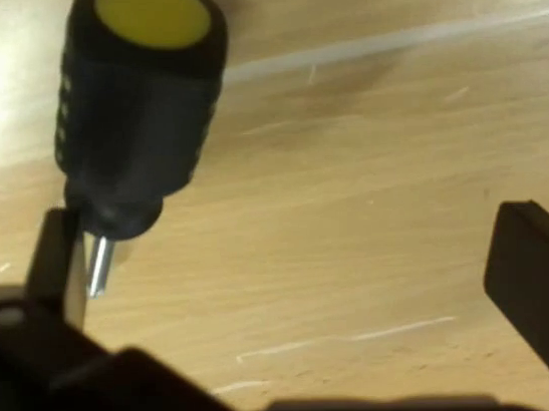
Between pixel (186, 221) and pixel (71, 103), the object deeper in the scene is pixel (186, 221).
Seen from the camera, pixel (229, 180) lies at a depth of 19.9 centimetres.
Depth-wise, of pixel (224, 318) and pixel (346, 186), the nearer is pixel (346, 186).
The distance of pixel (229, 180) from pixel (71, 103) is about 6.8 centimetres.
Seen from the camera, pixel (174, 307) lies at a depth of 24.4 centimetres.
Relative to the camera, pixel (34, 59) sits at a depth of 16.1 centimetres.
